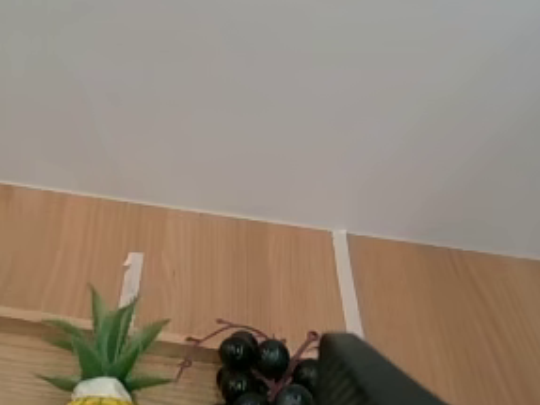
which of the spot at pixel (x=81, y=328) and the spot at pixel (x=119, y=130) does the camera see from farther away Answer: spot at pixel (x=119, y=130)
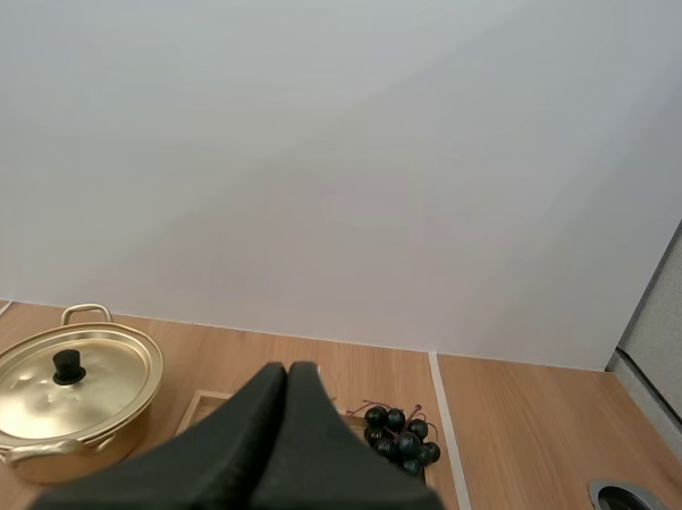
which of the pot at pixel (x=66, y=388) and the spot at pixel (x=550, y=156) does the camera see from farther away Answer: spot at pixel (x=550, y=156)
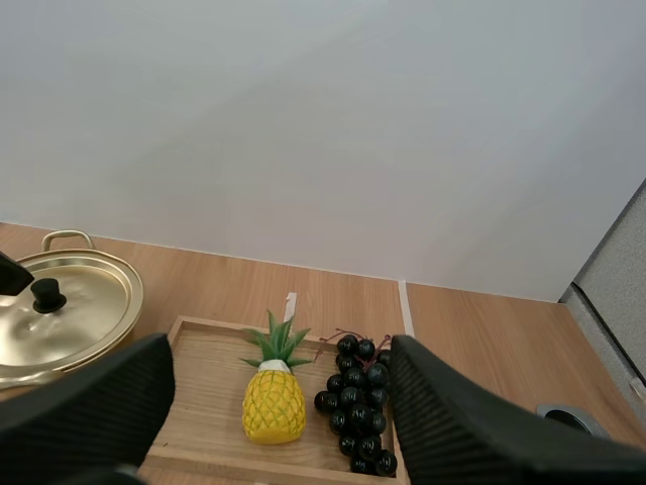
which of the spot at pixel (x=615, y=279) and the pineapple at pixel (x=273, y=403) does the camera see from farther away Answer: spot at pixel (x=615, y=279)
